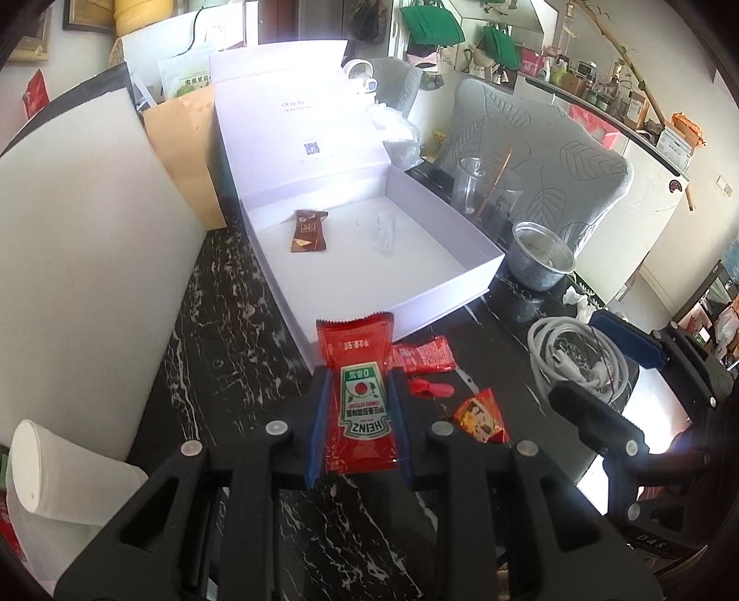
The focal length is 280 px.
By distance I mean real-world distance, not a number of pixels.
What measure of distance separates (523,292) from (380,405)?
0.967 feet

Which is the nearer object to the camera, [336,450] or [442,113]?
[336,450]

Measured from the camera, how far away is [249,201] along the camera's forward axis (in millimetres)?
318

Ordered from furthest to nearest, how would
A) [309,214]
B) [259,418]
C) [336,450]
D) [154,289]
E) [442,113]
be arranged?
[442,113] > [309,214] > [154,289] > [259,418] > [336,450]

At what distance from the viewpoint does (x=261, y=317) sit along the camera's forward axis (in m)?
0.276

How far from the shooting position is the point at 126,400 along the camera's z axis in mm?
177

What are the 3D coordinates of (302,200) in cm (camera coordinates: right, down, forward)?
(-7.7, -12.9, 36.0)

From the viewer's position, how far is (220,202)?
1.272 feet

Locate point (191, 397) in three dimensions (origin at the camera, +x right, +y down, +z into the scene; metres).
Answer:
(-0.154, 0.092, 0.215)

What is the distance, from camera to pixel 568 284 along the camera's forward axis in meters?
0.339

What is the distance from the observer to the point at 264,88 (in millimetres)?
326

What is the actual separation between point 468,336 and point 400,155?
319 mm

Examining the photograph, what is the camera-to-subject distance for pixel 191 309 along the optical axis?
0.275 meters

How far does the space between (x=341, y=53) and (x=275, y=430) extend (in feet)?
1.743

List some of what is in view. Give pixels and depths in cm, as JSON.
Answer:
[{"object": "open white box", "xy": [444, 296], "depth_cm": 25.8}, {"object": "red Heinz ketchup packet", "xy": [358, 398], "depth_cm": 11.6}, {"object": "brown sachet", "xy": [308, 231], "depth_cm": 34.1}, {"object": "black marble table", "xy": [222, 352], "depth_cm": 24.8}]

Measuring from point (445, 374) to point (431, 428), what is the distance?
184 mm

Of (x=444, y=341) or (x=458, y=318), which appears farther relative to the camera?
(x=458, y=318)

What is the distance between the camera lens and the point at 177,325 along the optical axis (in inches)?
10.26
